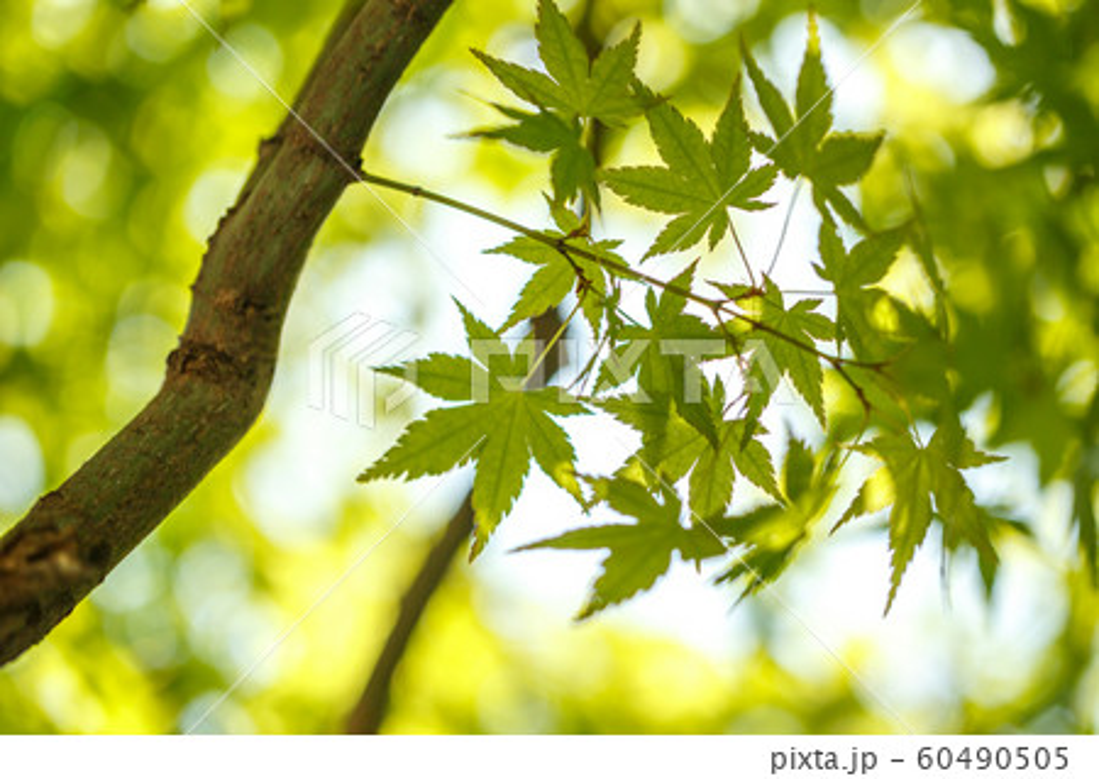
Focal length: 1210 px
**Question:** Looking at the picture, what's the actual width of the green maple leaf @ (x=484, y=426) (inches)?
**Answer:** About 2.4 inches

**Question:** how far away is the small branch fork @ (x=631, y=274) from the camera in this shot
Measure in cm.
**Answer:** About 32.6 centimetres

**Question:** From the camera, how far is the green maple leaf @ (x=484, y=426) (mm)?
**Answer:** About 338 millimetres

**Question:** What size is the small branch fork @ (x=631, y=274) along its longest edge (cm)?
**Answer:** About 15.0 centimetres

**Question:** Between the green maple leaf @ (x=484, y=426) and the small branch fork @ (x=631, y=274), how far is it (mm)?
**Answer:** About 59 millimetres

